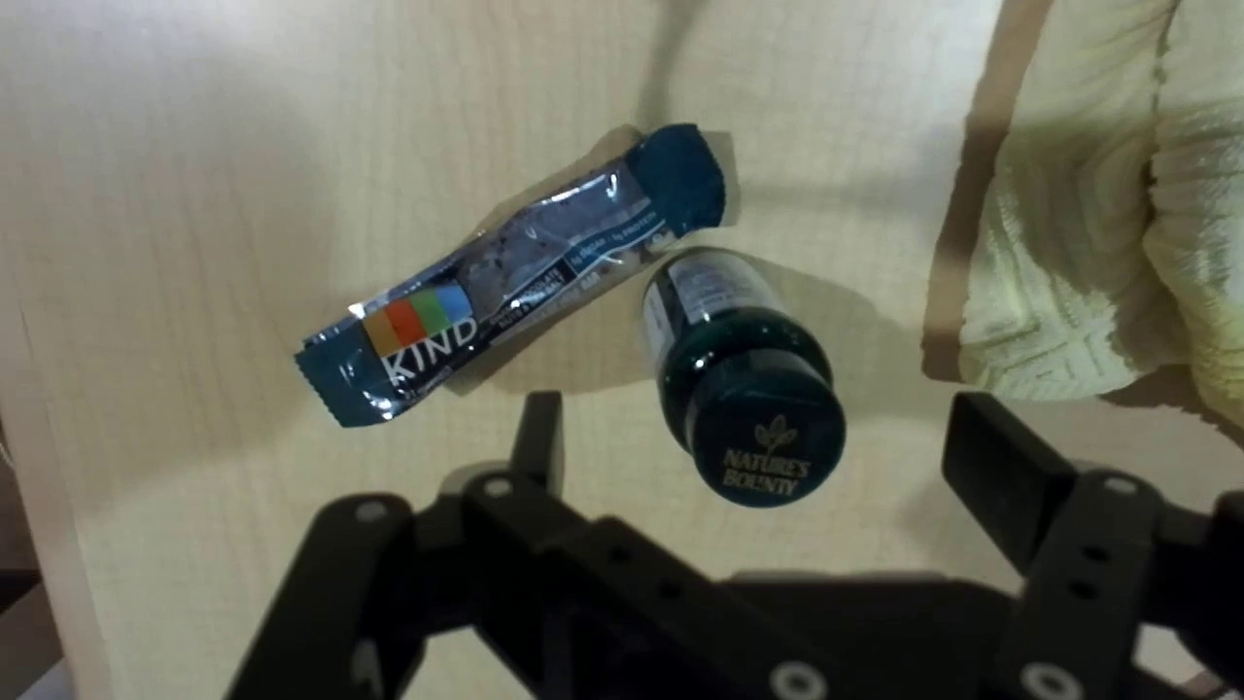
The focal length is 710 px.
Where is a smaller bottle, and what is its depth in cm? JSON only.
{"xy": [744, 380], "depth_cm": 17.4}
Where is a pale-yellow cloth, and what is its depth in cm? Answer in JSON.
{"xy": [1108, 259], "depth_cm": 24.0}
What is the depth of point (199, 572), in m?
0.31
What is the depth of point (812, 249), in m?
0.27
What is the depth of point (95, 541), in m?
0.30
